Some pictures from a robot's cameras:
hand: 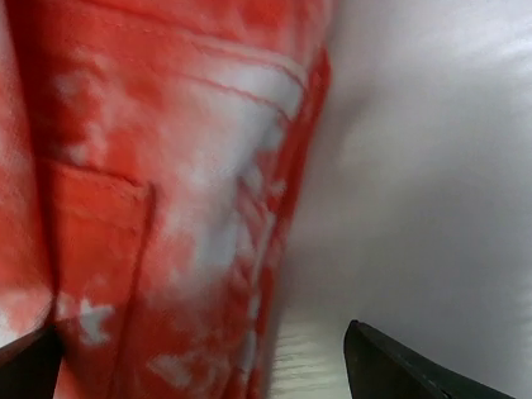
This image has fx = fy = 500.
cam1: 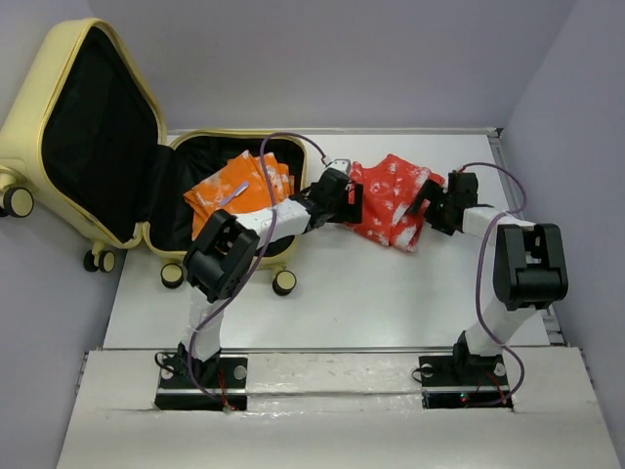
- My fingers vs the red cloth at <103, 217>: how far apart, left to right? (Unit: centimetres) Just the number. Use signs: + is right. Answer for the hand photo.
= -2.3
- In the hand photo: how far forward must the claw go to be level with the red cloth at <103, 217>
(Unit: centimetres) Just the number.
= 0.9
